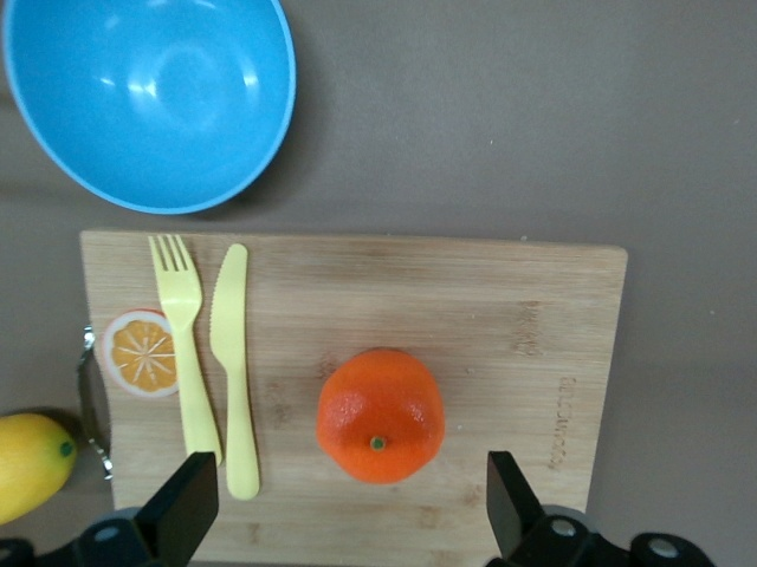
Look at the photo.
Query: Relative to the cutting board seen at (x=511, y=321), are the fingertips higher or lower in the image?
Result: lower
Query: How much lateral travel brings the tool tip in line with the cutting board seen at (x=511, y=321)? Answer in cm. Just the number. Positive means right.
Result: 9
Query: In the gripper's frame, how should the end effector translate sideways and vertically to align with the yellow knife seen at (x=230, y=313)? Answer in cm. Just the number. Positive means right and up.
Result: (-8, 4)
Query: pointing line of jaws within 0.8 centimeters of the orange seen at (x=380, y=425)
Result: nope
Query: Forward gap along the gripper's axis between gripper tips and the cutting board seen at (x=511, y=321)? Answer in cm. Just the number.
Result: 12
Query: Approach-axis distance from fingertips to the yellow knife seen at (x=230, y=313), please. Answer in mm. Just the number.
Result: 119
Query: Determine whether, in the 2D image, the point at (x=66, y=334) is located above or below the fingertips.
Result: above
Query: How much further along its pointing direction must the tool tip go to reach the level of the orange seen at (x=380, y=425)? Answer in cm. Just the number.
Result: 7
